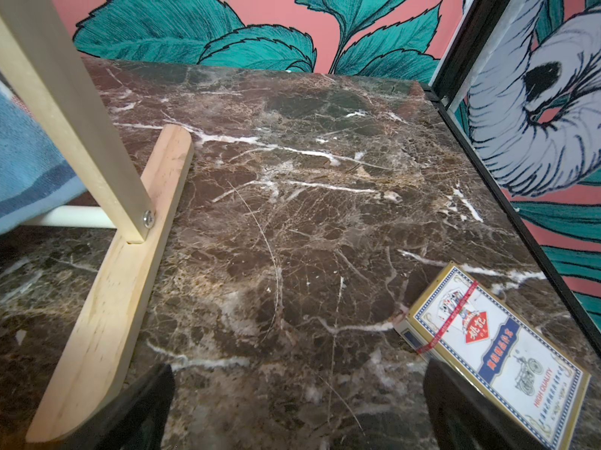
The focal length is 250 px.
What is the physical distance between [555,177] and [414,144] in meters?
0.151

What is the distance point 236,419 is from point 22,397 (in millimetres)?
107

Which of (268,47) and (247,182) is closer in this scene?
(247,182)

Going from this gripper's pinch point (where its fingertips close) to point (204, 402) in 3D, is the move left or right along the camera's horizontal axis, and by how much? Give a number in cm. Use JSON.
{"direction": "left", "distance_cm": 4.9}

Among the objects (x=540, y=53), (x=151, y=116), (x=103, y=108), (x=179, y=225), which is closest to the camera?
(x=103, y=108)

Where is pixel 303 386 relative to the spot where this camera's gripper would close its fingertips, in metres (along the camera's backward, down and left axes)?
(-0.043, 0.030, -0.003)

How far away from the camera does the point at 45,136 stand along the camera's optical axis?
17.2 centimetres

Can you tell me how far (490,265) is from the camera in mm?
198

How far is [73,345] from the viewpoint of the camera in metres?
0.126

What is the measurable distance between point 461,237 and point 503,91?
25.9 centimetres

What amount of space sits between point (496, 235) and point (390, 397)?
0.162m

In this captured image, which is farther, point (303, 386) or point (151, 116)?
point (151, 116)

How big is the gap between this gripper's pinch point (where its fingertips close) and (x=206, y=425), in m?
0.067

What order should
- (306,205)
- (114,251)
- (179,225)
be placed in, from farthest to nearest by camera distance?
1. (306,205)
2. (179,225)
3. (114,251)

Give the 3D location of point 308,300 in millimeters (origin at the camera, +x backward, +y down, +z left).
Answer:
(-164, 46, -5)

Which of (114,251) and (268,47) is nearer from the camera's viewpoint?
(114,251)

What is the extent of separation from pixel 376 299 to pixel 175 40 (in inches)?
15.78

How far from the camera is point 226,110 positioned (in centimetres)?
27.7

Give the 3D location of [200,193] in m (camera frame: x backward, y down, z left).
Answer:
(-0.206, -0.024, 0.082)

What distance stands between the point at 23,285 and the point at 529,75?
1.691ft

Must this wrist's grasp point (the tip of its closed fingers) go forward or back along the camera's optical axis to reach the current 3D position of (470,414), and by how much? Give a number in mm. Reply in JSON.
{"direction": "back", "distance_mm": 24}

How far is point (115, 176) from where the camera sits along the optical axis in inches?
5.12

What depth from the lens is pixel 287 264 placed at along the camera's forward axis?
17.8cm

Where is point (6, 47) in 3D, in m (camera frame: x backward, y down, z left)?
(-0.078, -0.052, 0.092)

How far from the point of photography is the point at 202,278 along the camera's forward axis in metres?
0.165

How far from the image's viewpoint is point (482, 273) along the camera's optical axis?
0.193 metres

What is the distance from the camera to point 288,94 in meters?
0.311
